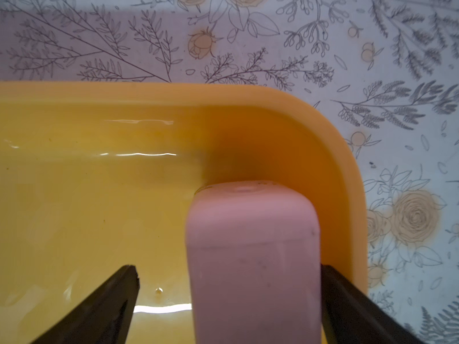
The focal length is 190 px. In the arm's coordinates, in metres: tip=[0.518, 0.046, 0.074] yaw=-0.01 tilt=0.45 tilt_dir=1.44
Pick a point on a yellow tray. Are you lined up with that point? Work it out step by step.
Yellow tray: at (81, 164)
Going straight down, the gripper lands at: (225, 278)
Error right in the picture ≈ -0.104 m
Error up in the picture ≈ 0.052 m
Picture right, in the arm's axes = (cos(yaw), sin(yaw)) = (cos(-0.01), sin(-0.01)) = (1.000, -0.010)
Picture up, in the arm's axes = (-sin(yaw), cos(yaw)) = (0.010, 1.000)
Move = error right × picture right + error up × picture up = -0.104 × (1.000, -0.010) + 0.052 × (0.010, 1.000) = (-0.103, 0.053) m
New position = tip + move = (0.518, 0.046) + (-0.103, 0.053) = (0.415, 0.099) m
Length of the move = √((-0.103)² + 0.053²) = 0.116 m
Lined up (within 0.02 m)? 0.116 ≥ 0.02, so no
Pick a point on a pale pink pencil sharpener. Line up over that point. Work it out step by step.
Pale pink pencil sharpener: at (254, 228)
Going straight down, the gripper lands at: (225, 278)
Error right in the picture ≈ 0.009 m
Error up in the picture ≈ 0.031 m
Picture right, in the arm's axes = (cos(yaw), sin(yaw)) = (cos(-0.01), sin(-0.01)) = (1.000, -0.010)
Picture up, in the arm's axes = (-sin(yaw), cos(yaw)) = (0.010, 1.000)
Move = error right × picture right + error up × picture up = 0.009 × (1.000, -0.010) + 0.031 × (0.010, 1.000) = (0.009, 0.031) m
New position = tip + move = (0.518, 0.046) + (0.009, 0.031) = (0.527, 0.077) m
Length of the move = √(0.009² + 0.031²) = 0.032 m
Lined up to begin with (within 0.02 m)? 0.032 ≥ 0.02, so no
